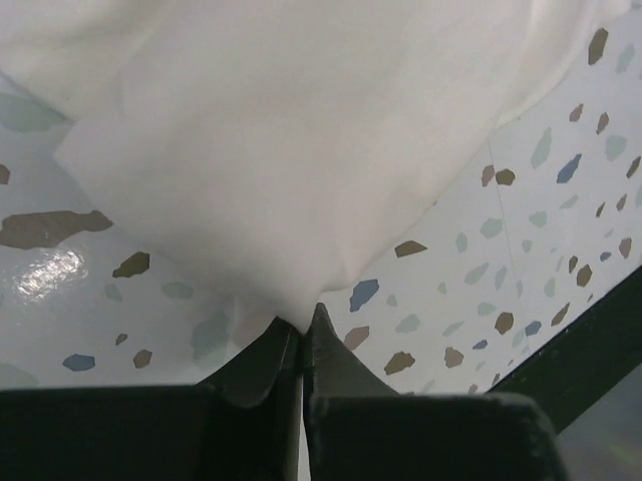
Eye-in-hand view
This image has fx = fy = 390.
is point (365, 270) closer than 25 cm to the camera Yep
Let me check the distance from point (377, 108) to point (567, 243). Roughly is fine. Roughly 17 cm
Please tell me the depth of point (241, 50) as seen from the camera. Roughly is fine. Roughly 12 cm
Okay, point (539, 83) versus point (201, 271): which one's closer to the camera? Point (201, 271)
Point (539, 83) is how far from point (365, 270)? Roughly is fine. Roughly 11 cm
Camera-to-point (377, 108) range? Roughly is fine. Roughly 14 cm
